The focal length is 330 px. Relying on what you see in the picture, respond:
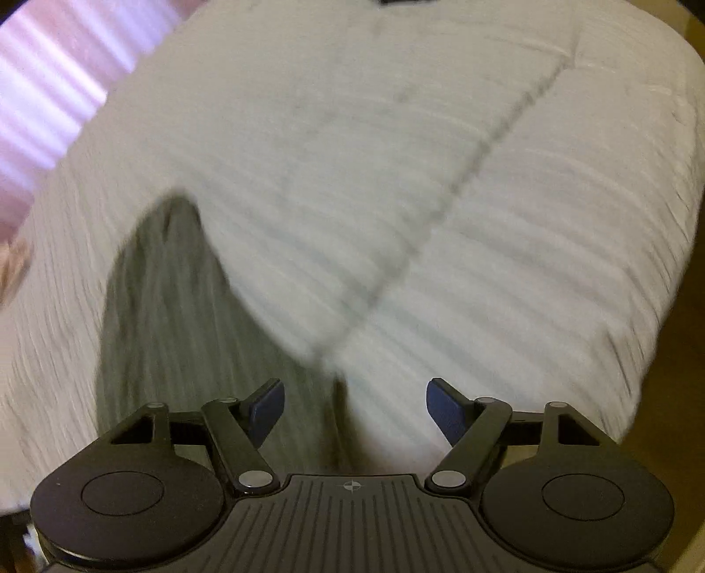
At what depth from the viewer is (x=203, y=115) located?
44.0 centimetres

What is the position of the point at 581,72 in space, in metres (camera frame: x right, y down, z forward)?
(0.284, -0.287, 0.258)

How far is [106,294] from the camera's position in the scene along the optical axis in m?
0.368

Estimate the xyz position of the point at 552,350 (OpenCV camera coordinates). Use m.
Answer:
(0.128, 0.032, 0.183)

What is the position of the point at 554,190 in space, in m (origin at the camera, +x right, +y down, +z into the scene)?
(0.163, -0.091, 0.221)

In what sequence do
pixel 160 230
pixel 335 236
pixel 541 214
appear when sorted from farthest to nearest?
pixel 160 230, pixel 335 236, pixel 541 214

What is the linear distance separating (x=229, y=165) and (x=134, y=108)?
59.8 cm

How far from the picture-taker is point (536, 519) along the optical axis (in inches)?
1.64

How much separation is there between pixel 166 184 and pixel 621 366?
0.564 metres

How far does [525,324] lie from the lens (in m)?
0.198

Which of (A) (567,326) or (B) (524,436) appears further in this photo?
(A) (567,326)

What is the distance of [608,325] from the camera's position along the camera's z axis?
0.174 m

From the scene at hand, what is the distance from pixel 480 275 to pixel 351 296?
0.099 metres

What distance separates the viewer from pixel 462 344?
21.1cm

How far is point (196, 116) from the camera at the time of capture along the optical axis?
449mm

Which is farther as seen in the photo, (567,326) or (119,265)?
(119,265)

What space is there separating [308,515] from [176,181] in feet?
1.559

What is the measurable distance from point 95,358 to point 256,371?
0.968ft

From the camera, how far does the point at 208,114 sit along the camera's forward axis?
43.7cm

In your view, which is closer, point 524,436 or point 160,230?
point 524,436

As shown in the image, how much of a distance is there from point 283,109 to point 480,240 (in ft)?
1.032

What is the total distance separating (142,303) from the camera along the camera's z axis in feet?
1.069

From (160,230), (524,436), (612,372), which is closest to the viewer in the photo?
(524,436)
